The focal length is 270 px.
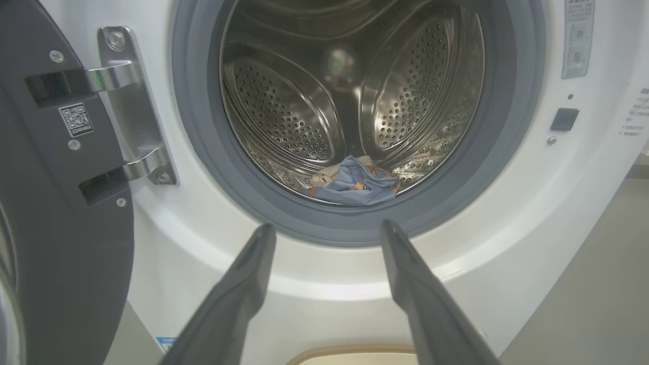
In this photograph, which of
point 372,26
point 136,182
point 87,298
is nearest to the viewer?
point 87,298

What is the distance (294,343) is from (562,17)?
491 millimetres

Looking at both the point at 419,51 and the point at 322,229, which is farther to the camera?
the point at 419,51

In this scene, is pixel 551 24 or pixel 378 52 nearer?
pixel 551 24

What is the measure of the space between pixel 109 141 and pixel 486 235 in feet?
1.273

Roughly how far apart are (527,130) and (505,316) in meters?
0.280

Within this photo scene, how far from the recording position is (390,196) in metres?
0.372

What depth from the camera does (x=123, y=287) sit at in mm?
239

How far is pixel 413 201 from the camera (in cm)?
35.4

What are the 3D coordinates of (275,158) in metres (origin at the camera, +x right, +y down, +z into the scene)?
(-0.115, -0.054, 0.652)

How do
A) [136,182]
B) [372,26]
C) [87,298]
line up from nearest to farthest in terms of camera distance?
[87,298] → [136,182] → [372,26]

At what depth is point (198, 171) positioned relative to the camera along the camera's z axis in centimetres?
28.0

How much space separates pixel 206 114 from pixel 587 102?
0.360m

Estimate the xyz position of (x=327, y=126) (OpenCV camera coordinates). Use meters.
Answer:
(0.006, -0.127, 0.637)

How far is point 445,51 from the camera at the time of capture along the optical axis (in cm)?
57.5

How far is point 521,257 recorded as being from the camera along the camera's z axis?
0.312 meters

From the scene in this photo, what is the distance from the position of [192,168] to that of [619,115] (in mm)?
404

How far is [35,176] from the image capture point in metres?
0.169

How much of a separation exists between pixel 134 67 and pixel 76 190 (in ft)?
0.351

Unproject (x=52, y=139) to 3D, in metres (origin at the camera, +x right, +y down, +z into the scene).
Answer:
(-0.177, -0.028, 0.176)

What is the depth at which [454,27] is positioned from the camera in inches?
21.59

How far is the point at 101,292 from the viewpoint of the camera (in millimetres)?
221

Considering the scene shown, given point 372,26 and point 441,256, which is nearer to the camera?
point 441,256
